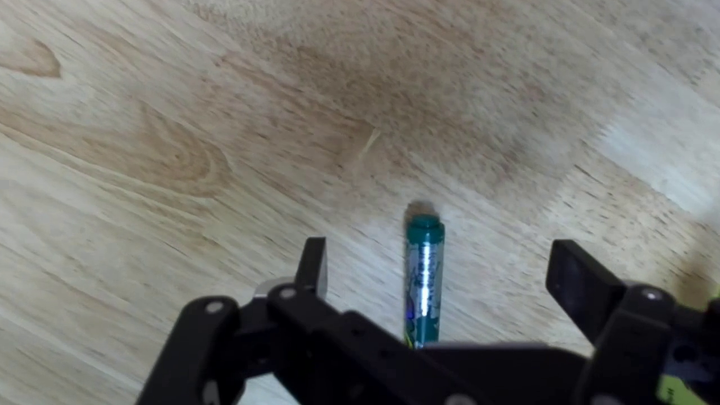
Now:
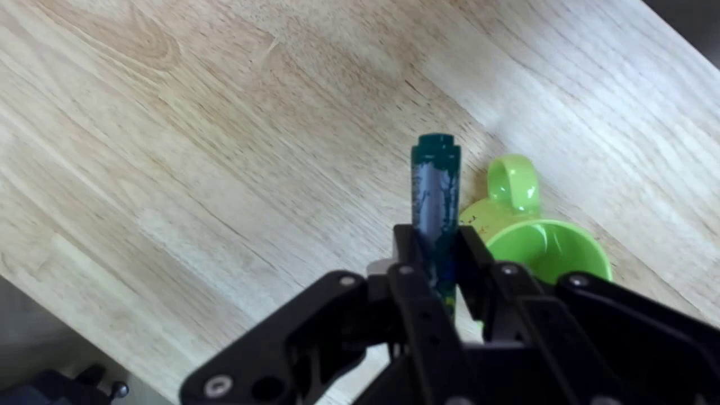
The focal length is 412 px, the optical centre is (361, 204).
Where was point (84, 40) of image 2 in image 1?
[73, 167]
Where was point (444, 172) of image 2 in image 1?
moved
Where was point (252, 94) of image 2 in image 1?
[347, 213]
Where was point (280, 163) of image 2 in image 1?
[397, 304]
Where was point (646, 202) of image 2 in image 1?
out of view
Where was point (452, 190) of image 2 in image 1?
moved
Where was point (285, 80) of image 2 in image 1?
[395, 187]
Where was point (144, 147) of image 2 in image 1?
hidden
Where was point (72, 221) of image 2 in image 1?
out of view
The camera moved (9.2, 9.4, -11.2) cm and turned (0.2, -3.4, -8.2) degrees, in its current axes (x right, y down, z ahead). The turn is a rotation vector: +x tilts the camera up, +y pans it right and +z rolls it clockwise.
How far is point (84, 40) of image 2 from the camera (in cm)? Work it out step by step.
Same point in image 1: (73, 167)
Lens distortion: small
With the camera's turn undone = (73, 167) rotated by (-0.2, 3.4, 8.2) degrees = (116, 132)
Parallax in y = 132 − 40 = 92 px
Pixels from centre = 132 − 204 = -72 px
Depth = (focal length × move down − pixels from centre × move ahead) / parallax = (412 × 9.4 − (-72) × (-11.2)) / 92 = (3872.8 − 806.4) / 92 = 3066.4 / 92 = 33.3 cm
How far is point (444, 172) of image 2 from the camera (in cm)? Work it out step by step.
Same point in image 1: it moved, so can't triangulate
Depth ≈ 15.3 cm
